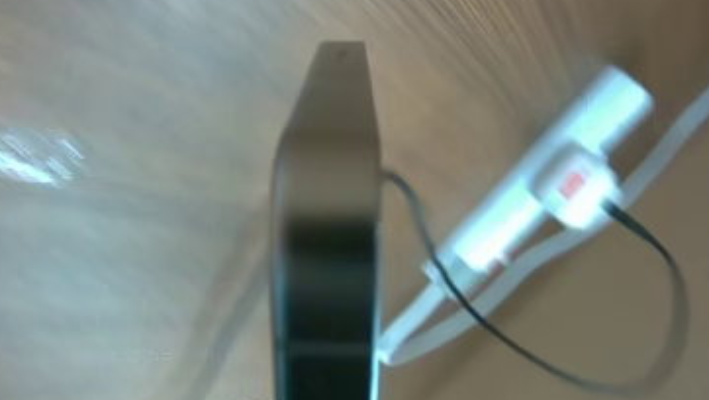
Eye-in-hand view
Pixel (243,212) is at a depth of 28.4 centimeters.
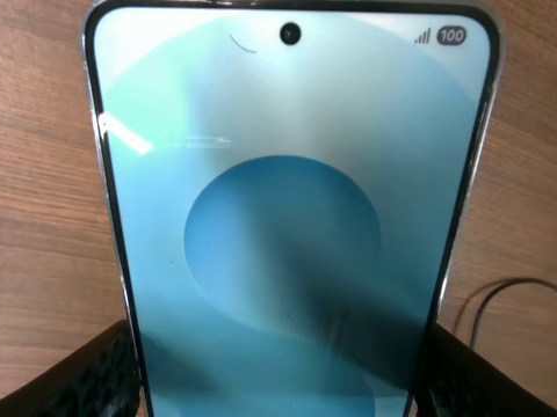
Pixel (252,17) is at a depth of 6.1 centimeters.
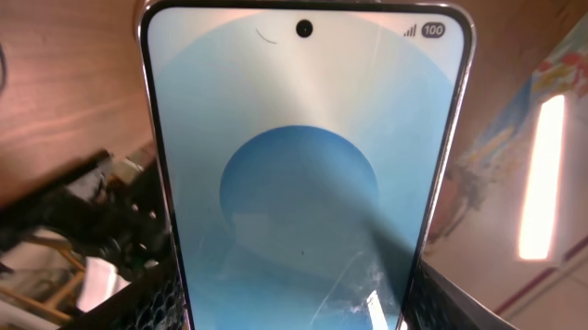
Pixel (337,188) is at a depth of 7.6 centimeters.
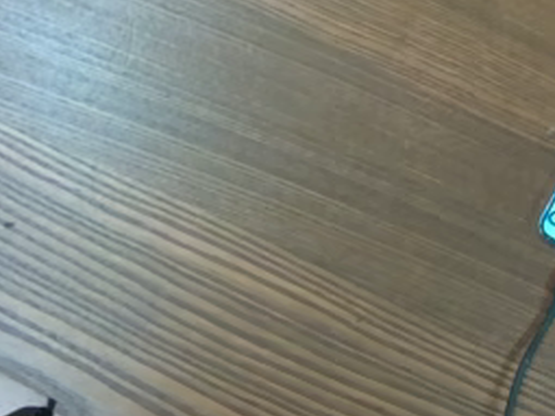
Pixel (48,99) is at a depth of 42.3 centimeters.
